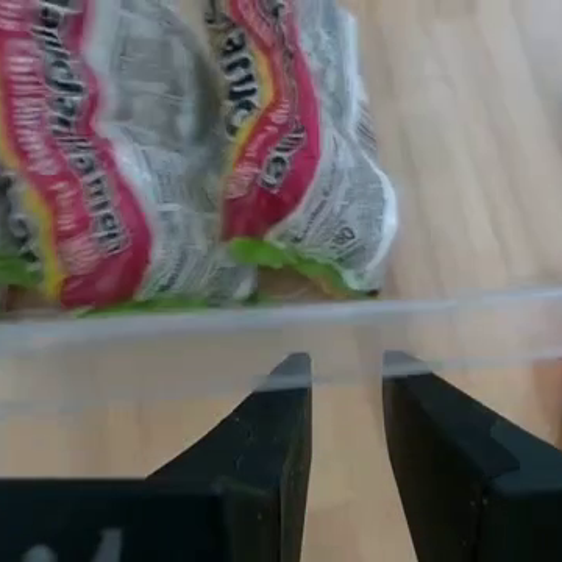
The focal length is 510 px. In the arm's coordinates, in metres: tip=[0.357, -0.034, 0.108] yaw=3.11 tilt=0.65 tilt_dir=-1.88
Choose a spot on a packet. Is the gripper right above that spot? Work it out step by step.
Packet: at (305, 186)
Spot straight below the gripper: (274, 395)
Gap right in the image ≈ -0.005 m, ignoring height (the point only appears right of the landing spot because of the viewpoint)
Gap up in the image ≈ 0.057 m
Image right, in the arm's axes = (cos(yaw), sin(yaw)) = (cos(3.11), sin(3.11)) = (-1.000, 0.032)
Image up, in the arm's axes = (-sin(yaw), cos(yaw)) = (-0.032, -1.000)
Move = gap right * image right + gap up * image up = -0.005 * (-1.000, 0.032) + 0.057 * (-0.032, -1.000) = (0.003, -0.057) m
Target = tip + move = (0.357, -0.034) + (0.003, -0.057) = (0.360, -0.091) m
Length of the move = sqrt(0.003^2 + (-0.057)^2) = 0.057 m
Lined up (within 0.02 m)? 0.057 >= 0.02, so no
